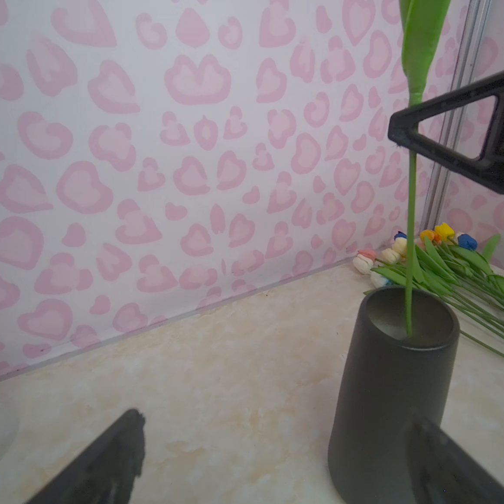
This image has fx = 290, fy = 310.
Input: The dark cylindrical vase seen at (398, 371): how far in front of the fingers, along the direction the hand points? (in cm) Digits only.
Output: 8.8
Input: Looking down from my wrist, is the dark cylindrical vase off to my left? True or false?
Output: false
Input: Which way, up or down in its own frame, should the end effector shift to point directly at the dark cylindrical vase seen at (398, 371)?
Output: down
